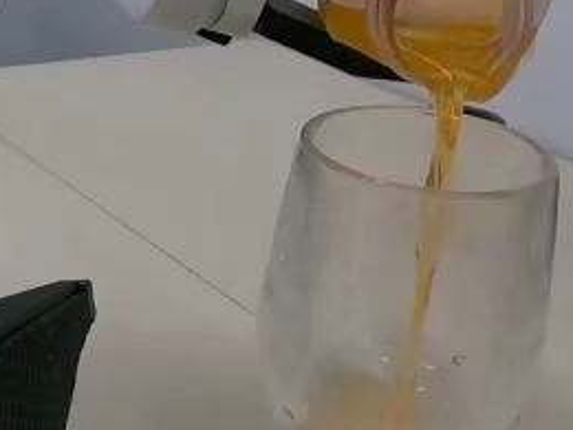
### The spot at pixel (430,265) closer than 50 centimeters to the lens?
yes

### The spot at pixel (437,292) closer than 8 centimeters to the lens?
no

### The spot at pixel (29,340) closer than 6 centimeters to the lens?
no

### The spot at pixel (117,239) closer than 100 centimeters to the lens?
yes

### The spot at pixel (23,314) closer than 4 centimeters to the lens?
no

